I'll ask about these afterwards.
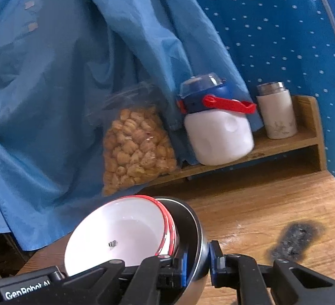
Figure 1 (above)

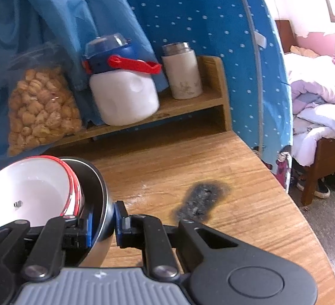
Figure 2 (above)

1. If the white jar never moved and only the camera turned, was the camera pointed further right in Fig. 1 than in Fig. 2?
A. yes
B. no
B
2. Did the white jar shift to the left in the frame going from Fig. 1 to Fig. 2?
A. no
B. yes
B
